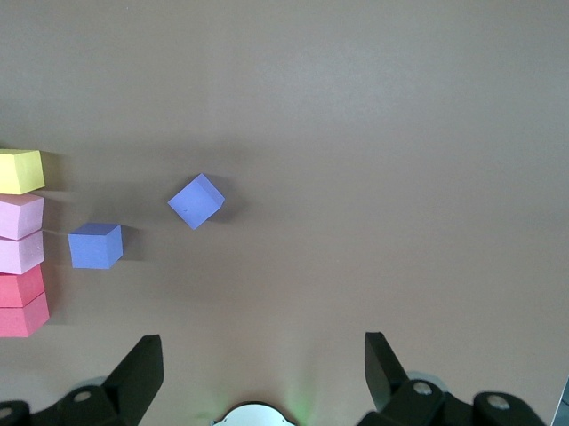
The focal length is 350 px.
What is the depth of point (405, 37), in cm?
53.9
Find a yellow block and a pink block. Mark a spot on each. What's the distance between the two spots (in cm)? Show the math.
Yellow block: pixel (20, 166), depth ≈ 53.0 cm
Pink block: pixel (20, 210), depth ≈ 54.4 cm
Difference across the image ≈ 7.0 cm
Depth difference = 54.4 − 53.0 = 1.4 cm
Total distance = √(difference across the image² + depth difference²) = √(7.0² + 1.4²) = 7.1 cm
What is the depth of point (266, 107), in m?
0.563
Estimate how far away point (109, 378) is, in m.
0.114
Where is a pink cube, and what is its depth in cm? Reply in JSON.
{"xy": [19, 321], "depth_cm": 59.7}
